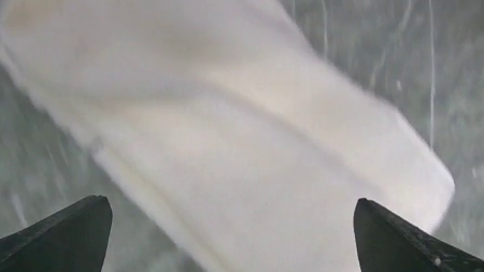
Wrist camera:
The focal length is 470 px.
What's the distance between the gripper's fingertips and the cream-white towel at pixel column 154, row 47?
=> 16.0 centimetres
